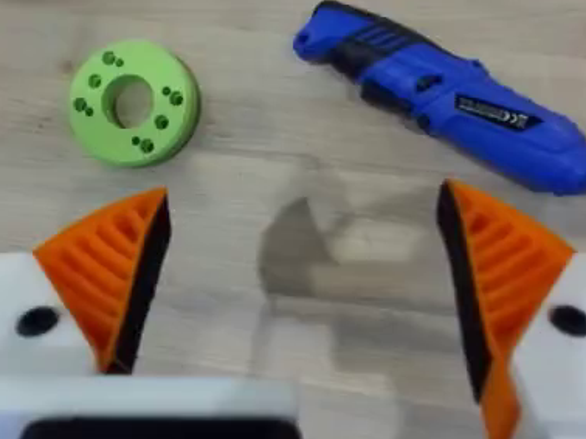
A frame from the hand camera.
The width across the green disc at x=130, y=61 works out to 9.2 cm.
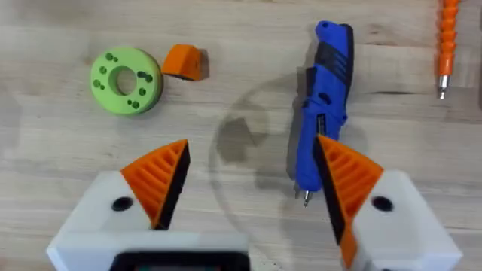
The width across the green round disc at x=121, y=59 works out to 9.1 cm.
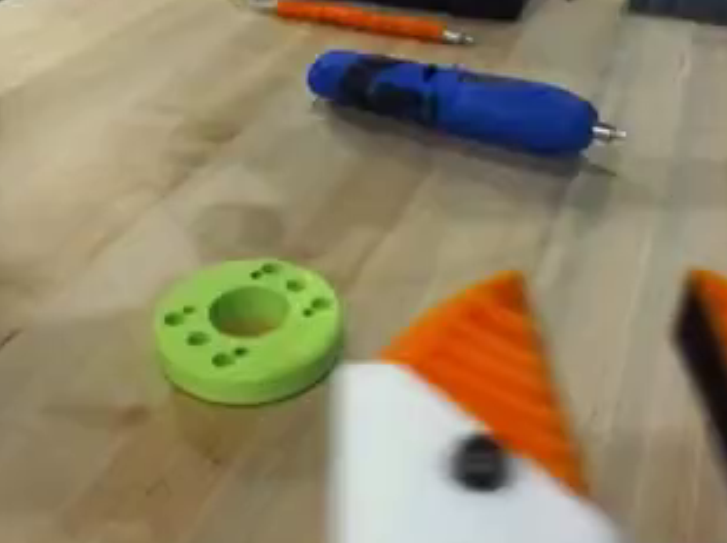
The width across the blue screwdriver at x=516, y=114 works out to 4.0 cm.
